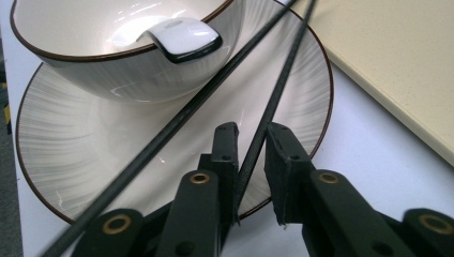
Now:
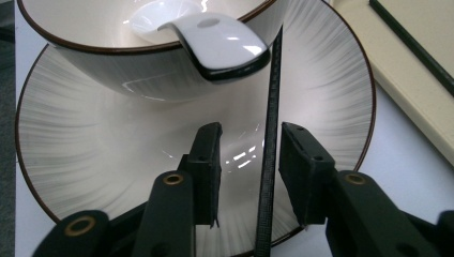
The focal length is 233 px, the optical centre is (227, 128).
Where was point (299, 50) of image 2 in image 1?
[267, 48]
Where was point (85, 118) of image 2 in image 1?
[79, 130]
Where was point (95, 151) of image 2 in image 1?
[91, 158]
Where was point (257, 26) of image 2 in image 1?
[218, 26]
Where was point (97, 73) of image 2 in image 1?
[88, 80]
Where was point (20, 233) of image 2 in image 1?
[27, 243]
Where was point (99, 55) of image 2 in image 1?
[87, 62]
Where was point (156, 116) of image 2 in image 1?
[145, 121]
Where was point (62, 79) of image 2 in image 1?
[55, 98]
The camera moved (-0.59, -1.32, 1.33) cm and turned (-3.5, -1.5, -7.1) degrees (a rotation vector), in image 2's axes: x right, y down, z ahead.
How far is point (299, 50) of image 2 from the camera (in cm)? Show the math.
In image 1: (267, 48)
Lens distortion: small
Corrected for the turn = (267, 48) rotated by (3.5, 1.5, 7.1) degrees = (285, 37)
Shift in x = 285 - 299 = -14 px
Pixels from centre = 285 - 227 = 58 px
Depth = (focal length * move right - pixels from centre * move ahead) / shift = (233 * (-0.59) - 58 * 1.33) / (-14) = (-137.47 - 77.14) / (-14) = -214.61 / (-14) = 15.3 cm
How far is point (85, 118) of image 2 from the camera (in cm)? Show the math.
In image 1: (79, 130)
Lens distortion: small
Corrected for the turn = (79, 130) rotated by (3.5, 1.5, 7.1) degrees = (89, 98)
Shift in y = 98 - 118 = -20 px
Pixels from centre = 98 - 128 = -30 px
Depth = (focal length * move down - pixels from centre * move ahead) / shift = (233 * (-1.32) - (-30) * 1.33) / (-20) = (-307.56 - (-39.9)) / (-20) = -267.66 / (-20) = 13.4 cm
